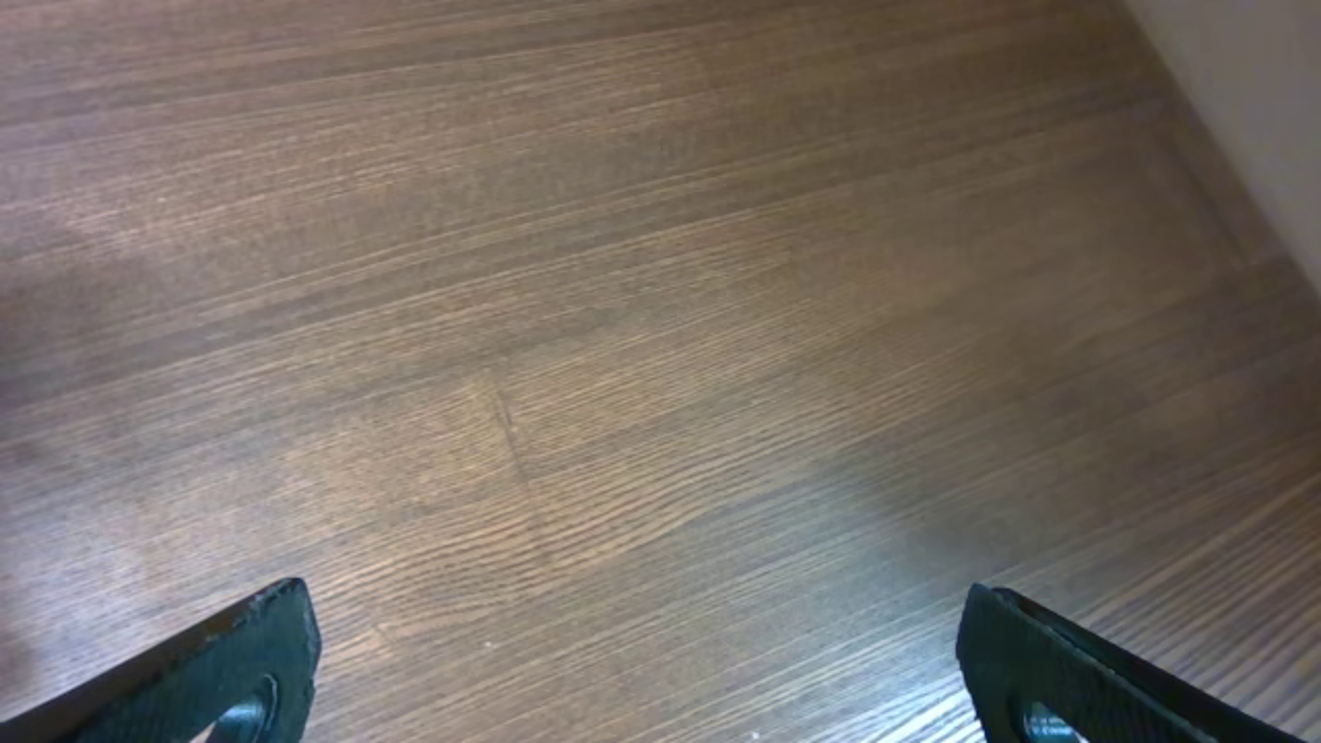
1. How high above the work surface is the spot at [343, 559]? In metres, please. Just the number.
0.00
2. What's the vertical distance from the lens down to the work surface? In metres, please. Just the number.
0.31
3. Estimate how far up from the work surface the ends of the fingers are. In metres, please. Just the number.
0.21
